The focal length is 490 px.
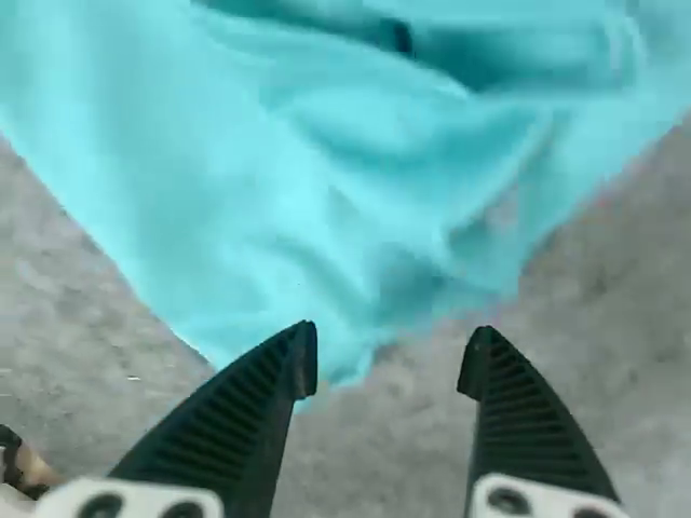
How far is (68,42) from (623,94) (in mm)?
161

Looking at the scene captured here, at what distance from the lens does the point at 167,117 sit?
0.495 feet

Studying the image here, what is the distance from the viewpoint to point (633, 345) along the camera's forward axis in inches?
7.04

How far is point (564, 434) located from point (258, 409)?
58mm

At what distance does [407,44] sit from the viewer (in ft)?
0.450

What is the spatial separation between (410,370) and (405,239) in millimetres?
59

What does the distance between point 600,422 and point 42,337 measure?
0.749 ft

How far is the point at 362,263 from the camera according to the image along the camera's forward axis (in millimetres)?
170

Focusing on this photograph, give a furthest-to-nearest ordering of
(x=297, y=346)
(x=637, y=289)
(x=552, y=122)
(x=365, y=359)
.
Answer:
(x=365, y=359) → (x=637, y=289) → (x=552, y=122) → (x=297, y=346)

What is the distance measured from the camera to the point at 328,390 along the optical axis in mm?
200

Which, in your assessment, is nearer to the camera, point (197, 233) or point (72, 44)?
point (72, 44)

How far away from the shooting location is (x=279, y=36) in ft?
0.451

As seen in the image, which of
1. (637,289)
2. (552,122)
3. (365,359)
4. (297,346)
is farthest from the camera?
(365,359)

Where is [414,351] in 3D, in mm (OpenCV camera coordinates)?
(22, 35, 187)

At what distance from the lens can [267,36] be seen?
0.452 ft

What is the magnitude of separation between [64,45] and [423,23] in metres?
0.105

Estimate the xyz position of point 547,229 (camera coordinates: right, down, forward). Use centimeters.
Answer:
(6.3, -1.0, 15.9)

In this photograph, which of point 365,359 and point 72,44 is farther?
point 365,359

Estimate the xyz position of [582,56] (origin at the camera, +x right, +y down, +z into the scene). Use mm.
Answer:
(62, -56, 134)

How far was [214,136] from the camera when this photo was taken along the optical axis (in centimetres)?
15.3

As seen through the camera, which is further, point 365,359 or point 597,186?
point 365,359

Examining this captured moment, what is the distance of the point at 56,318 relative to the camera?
0.192 meters

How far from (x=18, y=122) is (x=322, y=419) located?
15.5 centimetres
